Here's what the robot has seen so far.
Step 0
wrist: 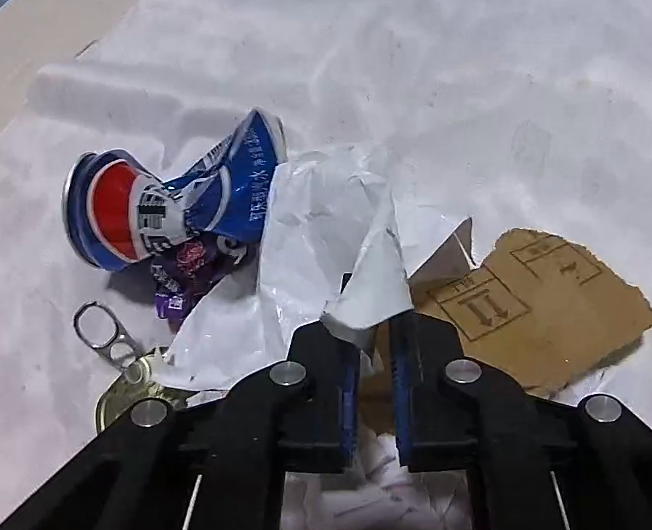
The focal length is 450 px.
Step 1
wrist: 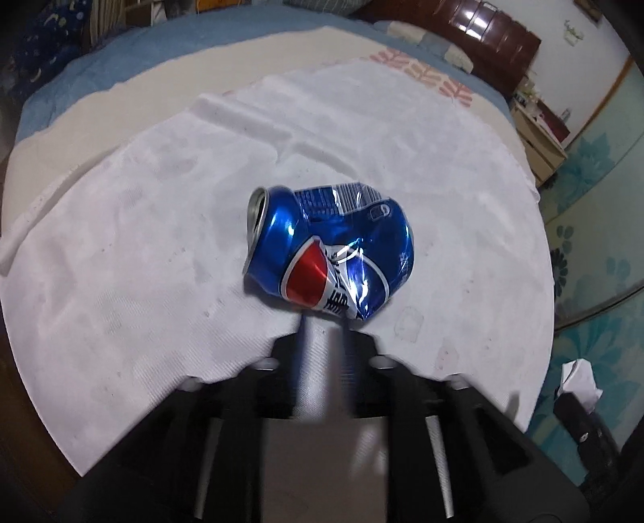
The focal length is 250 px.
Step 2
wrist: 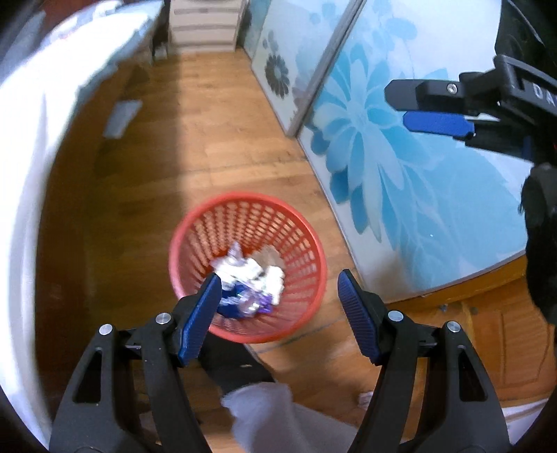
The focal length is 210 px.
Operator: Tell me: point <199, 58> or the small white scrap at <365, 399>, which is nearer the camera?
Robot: The small white scrap at <365, 399>
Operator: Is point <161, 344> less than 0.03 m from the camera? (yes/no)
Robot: No
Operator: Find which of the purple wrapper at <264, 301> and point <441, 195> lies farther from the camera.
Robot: The purple wrapper at <264, 301>
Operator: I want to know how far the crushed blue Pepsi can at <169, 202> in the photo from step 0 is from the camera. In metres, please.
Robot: 0.161 m
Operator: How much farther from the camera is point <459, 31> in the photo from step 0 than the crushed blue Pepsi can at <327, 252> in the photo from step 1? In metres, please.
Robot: 0.142 m
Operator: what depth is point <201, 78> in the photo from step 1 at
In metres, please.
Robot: 0.305 m
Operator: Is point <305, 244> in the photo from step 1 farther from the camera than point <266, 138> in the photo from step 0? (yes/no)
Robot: No
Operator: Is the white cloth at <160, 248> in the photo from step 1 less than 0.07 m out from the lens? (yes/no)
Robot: No
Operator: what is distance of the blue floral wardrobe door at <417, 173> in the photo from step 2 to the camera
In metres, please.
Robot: 0.420 m
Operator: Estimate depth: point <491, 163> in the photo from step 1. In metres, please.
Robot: 0.335 m
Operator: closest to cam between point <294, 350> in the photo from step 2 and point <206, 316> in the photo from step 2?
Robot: Point <206, 316> in the photo from step 2
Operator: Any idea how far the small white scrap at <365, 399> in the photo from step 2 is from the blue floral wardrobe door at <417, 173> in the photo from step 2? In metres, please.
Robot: 0.694 m
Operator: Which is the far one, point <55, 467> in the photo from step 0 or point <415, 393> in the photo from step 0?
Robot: Point <55, 467> in the photo from step 0
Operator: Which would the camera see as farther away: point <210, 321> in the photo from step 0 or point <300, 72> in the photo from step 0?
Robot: Point <300, 72> in the photo from step 0
